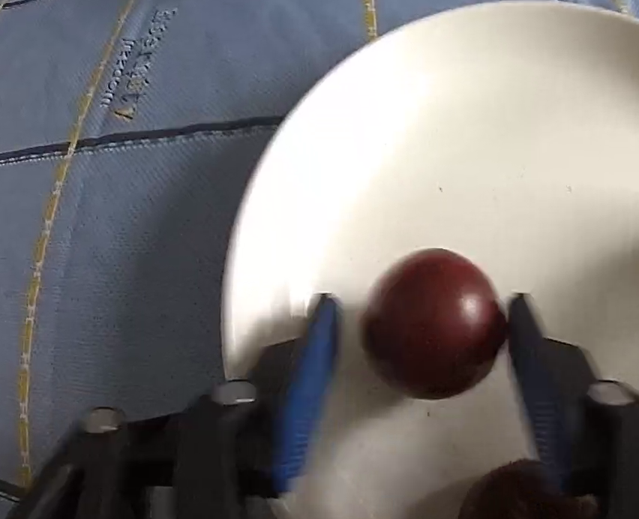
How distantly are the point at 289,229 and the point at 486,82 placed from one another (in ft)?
0.33

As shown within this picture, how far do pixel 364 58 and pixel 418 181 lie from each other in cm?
4.9

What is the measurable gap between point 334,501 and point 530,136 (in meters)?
0.15

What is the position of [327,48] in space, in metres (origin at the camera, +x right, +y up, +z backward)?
(0.001, 0.103, -0.211)

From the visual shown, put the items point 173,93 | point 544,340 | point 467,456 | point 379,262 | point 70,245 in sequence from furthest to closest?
point 173,93 > point 70,245 > point 379,262 > point 467,456 > point 544,340

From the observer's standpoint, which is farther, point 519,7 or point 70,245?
point 70,245

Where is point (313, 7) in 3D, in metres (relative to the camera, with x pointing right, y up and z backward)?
(-0.008, 0.135, -0.226)

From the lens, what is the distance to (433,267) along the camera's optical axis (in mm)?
107

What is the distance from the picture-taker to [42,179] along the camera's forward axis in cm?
20.2

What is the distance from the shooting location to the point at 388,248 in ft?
0.51

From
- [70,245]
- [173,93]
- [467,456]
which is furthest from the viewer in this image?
[173,93]

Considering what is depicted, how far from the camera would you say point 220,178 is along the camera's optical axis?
0.615ft

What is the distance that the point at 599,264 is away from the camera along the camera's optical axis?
0.14 metres

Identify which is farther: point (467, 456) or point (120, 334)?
point (120, 334)

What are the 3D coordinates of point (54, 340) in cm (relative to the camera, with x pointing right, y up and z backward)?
(-11.2, -3.7, -16.9)

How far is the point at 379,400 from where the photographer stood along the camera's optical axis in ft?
0.44

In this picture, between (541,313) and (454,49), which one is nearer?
(541,313)

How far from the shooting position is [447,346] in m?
0.10

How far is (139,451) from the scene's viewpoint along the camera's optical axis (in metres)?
0.08

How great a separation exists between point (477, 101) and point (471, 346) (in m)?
0.11

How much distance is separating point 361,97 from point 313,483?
0.12 m

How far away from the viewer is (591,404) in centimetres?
7.0

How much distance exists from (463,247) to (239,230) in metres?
0.07
